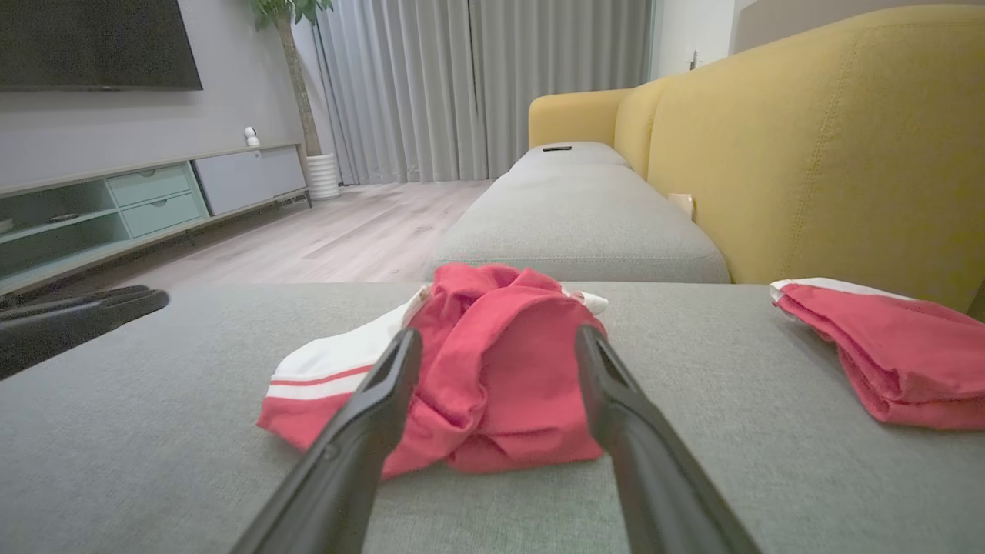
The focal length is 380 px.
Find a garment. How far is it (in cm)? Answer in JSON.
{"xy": [497, 410], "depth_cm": 20.3}
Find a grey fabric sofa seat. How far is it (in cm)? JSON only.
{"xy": [141, 466], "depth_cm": 24.2}
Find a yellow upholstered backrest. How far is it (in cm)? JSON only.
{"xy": [819, 137], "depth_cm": 47.9}
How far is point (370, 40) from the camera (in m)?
3.459
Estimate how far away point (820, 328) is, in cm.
27.3
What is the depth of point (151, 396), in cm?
30.6
